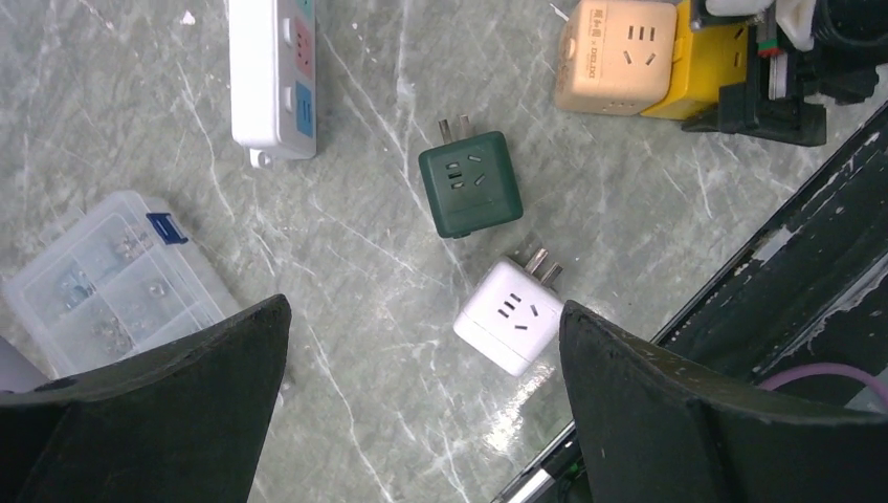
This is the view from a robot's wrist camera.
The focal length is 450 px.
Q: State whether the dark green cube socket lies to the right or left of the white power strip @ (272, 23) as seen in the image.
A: right
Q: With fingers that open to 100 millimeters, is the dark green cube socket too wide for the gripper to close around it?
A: no
